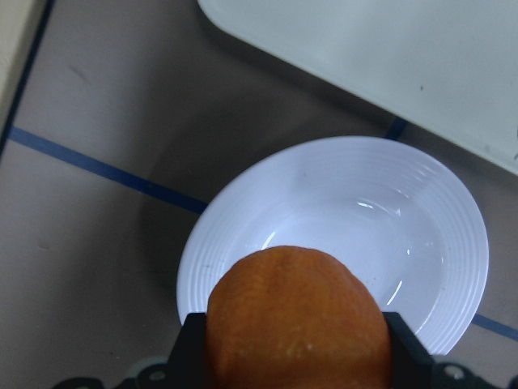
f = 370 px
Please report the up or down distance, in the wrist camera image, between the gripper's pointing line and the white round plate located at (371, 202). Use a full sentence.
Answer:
The tool-frame vertical offset from the gripper line to the white round plate located at (371, 202) comes out to 4.3 cm up.
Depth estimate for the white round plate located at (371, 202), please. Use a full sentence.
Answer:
The range from the camera to the white round plate located at (371, 202) is 25.8 cm.
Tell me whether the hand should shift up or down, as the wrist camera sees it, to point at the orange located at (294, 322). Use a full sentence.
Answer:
In the camera picture, the vertical way to aim at the orange located at (294, 322) is up.
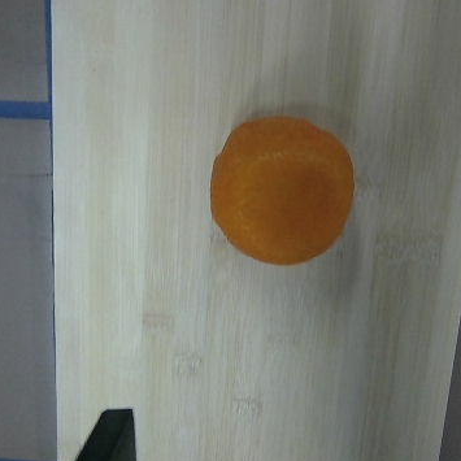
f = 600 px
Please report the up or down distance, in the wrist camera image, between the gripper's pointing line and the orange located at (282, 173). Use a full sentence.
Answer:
The tool-frame vertical offset from the gripper line to the orange located at (282, 173) comes out to 6.2 cm up.
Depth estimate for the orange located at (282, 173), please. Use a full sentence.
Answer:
The range from the camera to the orange located at (282, 173) is 25.6 cm.
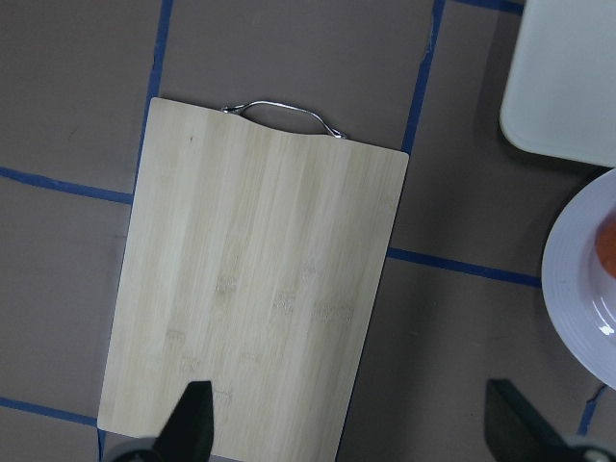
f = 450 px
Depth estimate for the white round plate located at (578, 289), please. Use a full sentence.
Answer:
The range from the camera to the white round plate located at (578, 289) is 41.4 cm.
